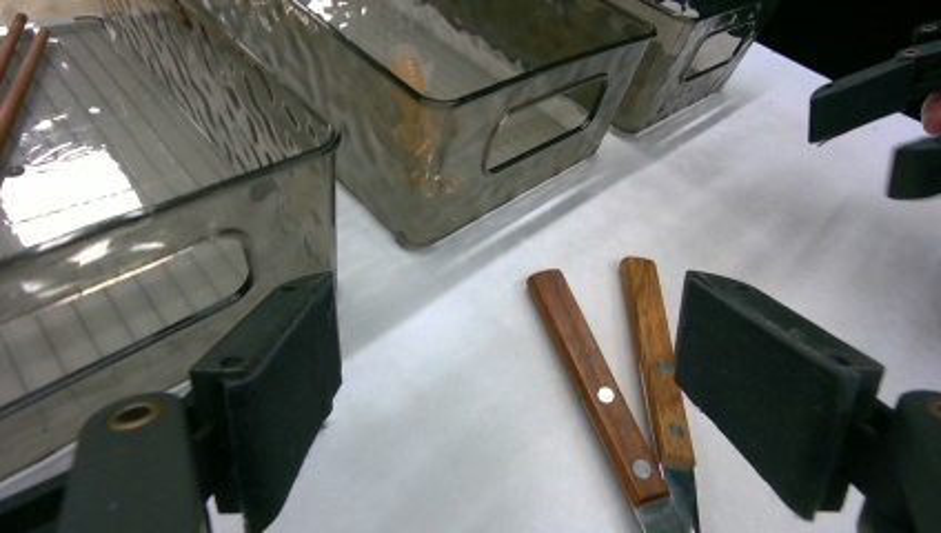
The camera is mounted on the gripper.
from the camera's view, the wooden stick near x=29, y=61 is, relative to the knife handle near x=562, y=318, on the left.
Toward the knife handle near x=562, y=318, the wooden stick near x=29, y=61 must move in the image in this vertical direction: down.
